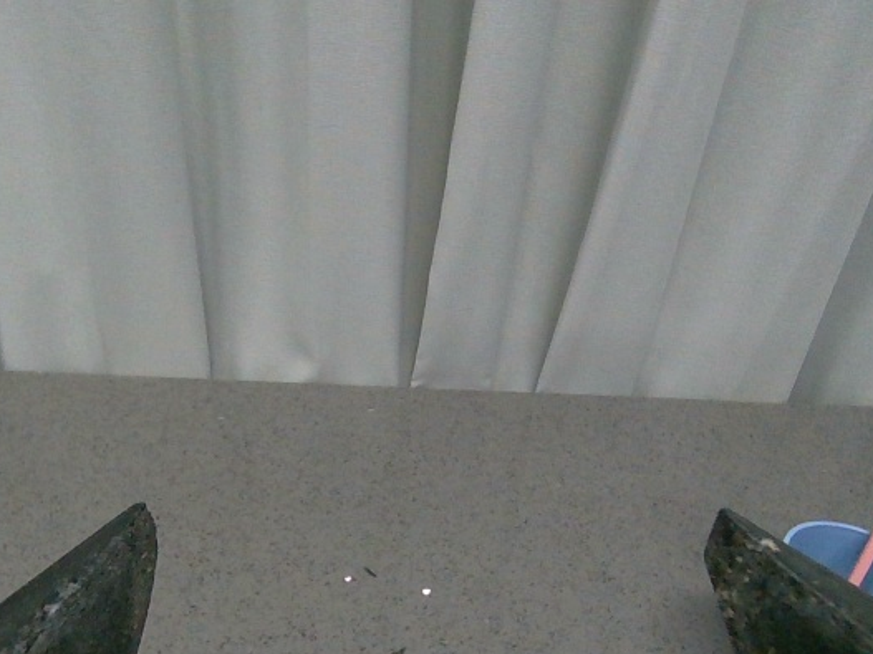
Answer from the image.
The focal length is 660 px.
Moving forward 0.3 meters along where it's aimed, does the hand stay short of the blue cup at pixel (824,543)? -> no
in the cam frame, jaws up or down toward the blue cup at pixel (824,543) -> Shift down, then it points at the blue cup at pixel (824,543).
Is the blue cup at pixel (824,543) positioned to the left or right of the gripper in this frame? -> The answer is right.
